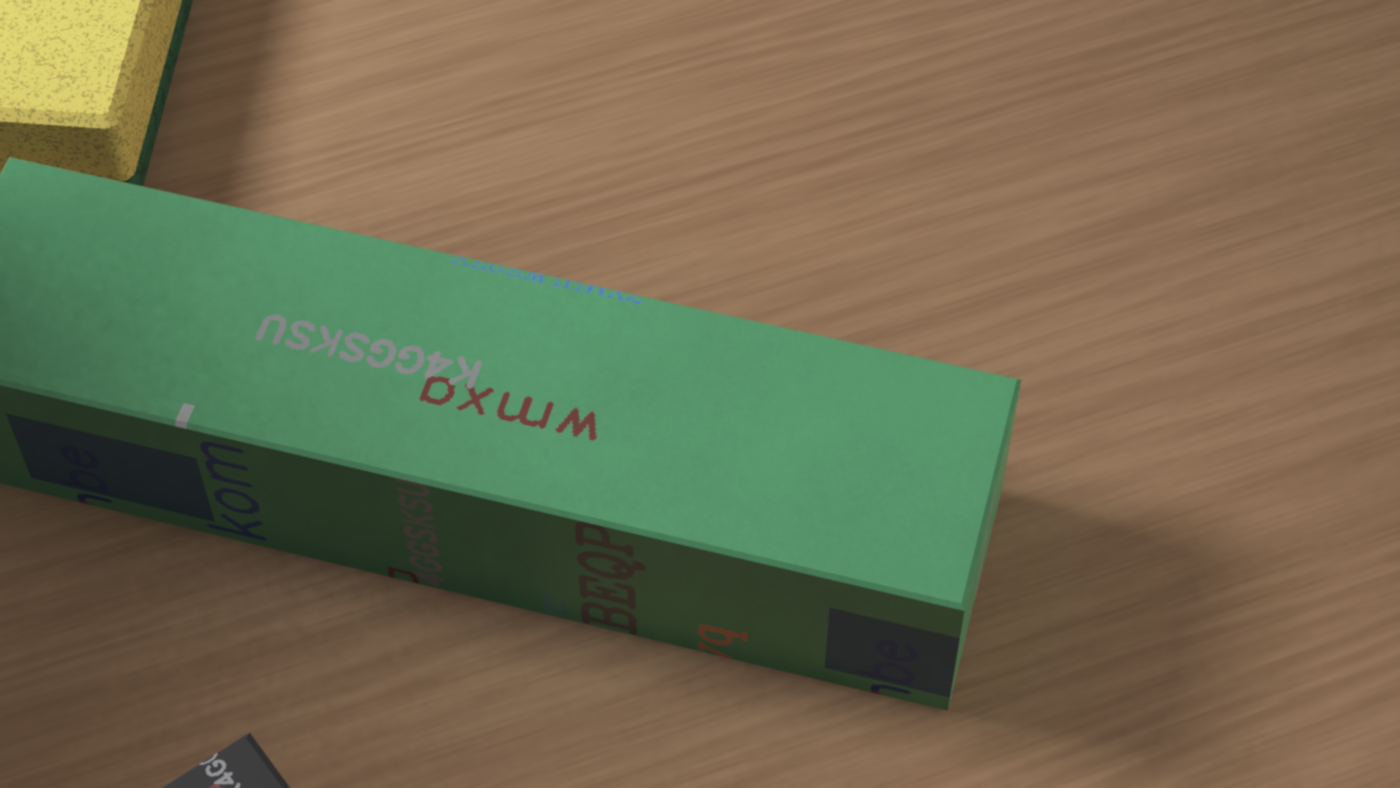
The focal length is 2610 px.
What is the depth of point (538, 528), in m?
0.454
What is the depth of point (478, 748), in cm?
46.5
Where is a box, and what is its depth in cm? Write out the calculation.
Location: (498, 431)
Edges: (444, 589), (515, 268)
Size in pixels = √((515 − 444)² + (589 − 268)²) = 329 px
Physical size ≈ 6.0 cm
Depth = focal length × physical size ÷ size in pixels = 2610 × 6.0 ÷ 329 = 47.6 cm
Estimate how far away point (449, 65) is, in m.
0.555
